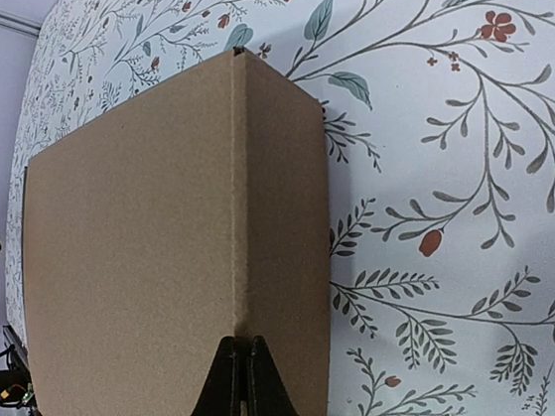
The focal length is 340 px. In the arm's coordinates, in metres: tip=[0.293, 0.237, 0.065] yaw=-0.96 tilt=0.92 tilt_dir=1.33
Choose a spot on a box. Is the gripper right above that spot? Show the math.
Box: at (176, 214)
Going straight down, the gripper lands at: (242, 350)
Error right in the picture ≈ -0.029 m
Error up in the picture ≈ 0.044 m
Picture right, in the arm's axes = (cos(yaw), sin(yaw)) = (cos(-0.96), sin(-0.96)) = (0.574, -0.819)
Picture up, in the arm's axes = (-sin(yaw), cos(yaw)) = (0.819, 0.574)
Move = error right × picture right + error up × picture up = -0.029 × (0.574, -0.819) + 0.044 × (0.819, 0.574) = (0.019, 0.049) m
Goal = tip + move = (0.293, 0.237) + (0.019, 0.049) = (0.312, 0.286) m
Distance to move = √(0.019² + 0.049²) = 0.053 m
Lined up (within 0.02 m)? 0.053 ≥ 0.02, so no
